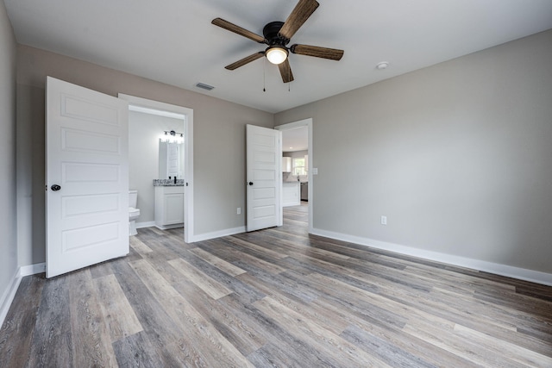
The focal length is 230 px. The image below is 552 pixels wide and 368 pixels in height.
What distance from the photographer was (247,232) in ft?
14.7

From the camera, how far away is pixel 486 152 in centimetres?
257

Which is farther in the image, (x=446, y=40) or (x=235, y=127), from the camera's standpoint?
(x=235, y=127)

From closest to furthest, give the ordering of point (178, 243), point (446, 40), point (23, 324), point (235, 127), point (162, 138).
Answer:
point (23, 324) → point (446, 40) → point (178, 243) → point (235, 127) → point (162, 138)

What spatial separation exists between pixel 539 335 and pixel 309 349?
155 cm

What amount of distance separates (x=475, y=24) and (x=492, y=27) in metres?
0.19

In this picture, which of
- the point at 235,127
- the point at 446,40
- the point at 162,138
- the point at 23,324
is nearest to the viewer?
the point at 23,324

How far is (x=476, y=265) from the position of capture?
103 inches

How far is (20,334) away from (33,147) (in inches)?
77.5

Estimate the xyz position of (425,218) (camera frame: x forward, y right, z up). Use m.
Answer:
(3.00, 1.94, -0.45)

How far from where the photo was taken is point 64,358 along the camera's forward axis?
4.39ft

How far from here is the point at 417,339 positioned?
1499mm

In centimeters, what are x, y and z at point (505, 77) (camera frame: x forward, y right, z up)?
(245, 244, 113)

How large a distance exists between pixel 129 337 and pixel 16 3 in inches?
109

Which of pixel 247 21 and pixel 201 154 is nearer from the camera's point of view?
pixel 247 21

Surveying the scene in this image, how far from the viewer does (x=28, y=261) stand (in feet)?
8.15

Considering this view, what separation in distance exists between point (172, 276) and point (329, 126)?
10.7 feet

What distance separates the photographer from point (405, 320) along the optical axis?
67.2 inches

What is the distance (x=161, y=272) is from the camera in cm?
256

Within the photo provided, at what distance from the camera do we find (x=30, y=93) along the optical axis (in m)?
2.50

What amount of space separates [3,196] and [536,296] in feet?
15.1

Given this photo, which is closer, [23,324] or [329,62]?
[23,324]

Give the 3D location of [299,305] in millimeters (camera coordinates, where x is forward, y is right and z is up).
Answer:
(1899, 195, -1000)
